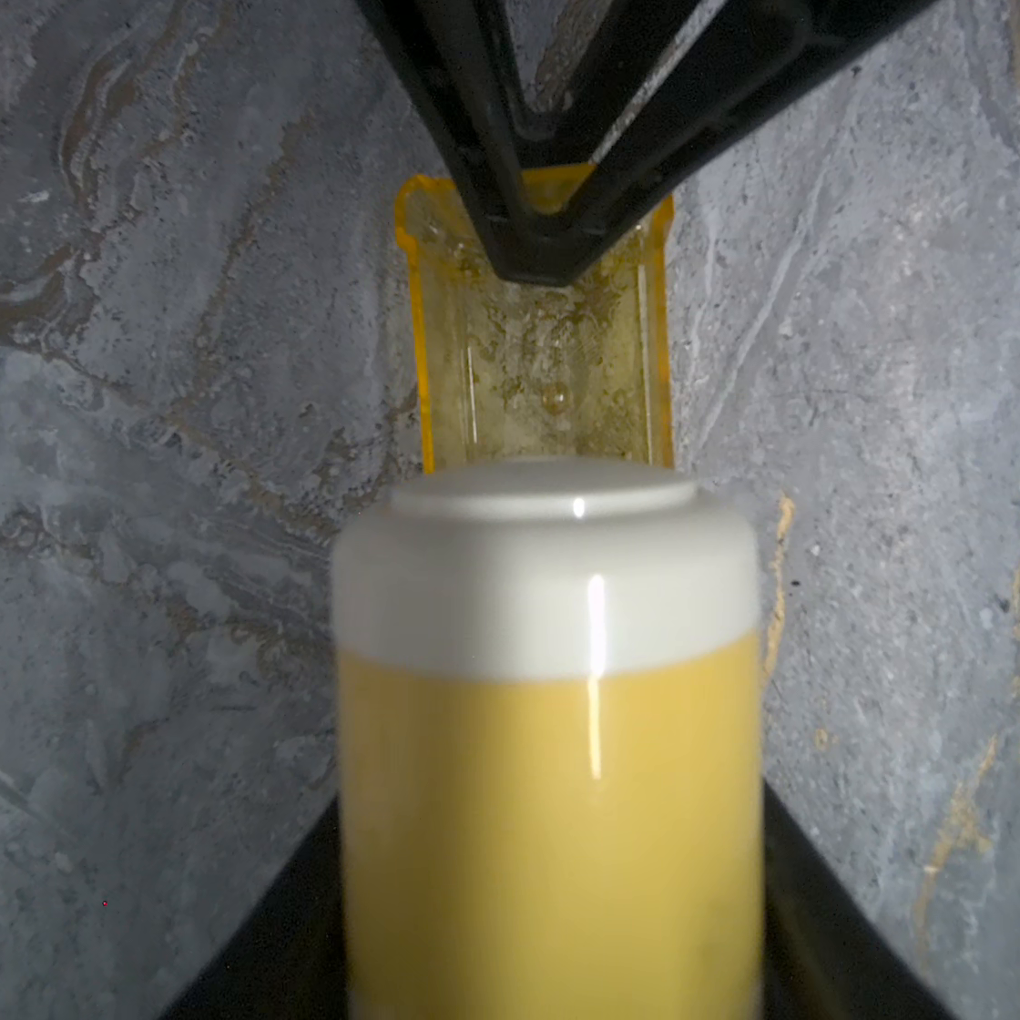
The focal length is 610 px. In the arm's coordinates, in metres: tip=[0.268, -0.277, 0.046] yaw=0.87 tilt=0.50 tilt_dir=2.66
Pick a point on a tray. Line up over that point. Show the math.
Tray: at (540, 372)
Where the gripper would land: (582, 696)
Gap right in the picture ~ -0.009 m
Gap up in the picture ~ 0.065 m
Picture right, in the arm's axes = (cos(yaw), sin(yaw)) = (cos(0.87), sin(0.87)) = (0.645, 0.764)
Picture up, in the arm's axes = (-sin(yaw), cos(yaw)) = (-0.764, 0.645)
Move = gap right * picture right + gap up * picture up = -0.009 * (0.645, 0.764) + 0.065 * (-0.764, 0.645) = (-0.055, 0.035) m
Target = tip + move = (0.268, -0.277) + (-0.055, 0.035) = (0.213, -0.242) m
Distance to move = sqrt((-0.055)**2 + 0.035**2) = 0.065 m
Lined up before moving (within 0.02 m)? 0.065 >= 0.02, so no
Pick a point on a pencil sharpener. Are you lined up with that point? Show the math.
Pencil sharpener: at (547, 742)
Where the gripper would land: (582, 696)
Gap right in the picture ~ 0.002 m
Gap up in the picture ~ 0.023 m (as if seen from straight overhead; perspective puts the point's pixel below the landing spot)
Picture right, in the arm's axes = (cos(yaw), sin(yaw)) = (cos(0.87), sin(0.87)) = (0.645, 0.764)
Picture up, in the arm's axes = (-sin(yaw), cos(yaw)) = (-0.764, 0.645)
Move = gap right * picture right + gap up * picture up = 0.002 * (0.645, 0.764) + 0.023 * (-0.764, 0.645) = (-0.016, 0.016) m
Target = tip + move = (0.268, -0.277) + (-0.016, 0.016) = (0.252, -0.261) m
Distance to move = sqrt((-0.016)**2 + 0.016**2) = 0.023 m
Lined up (within 0.02 m)? 0.023 >= 0.02, so no
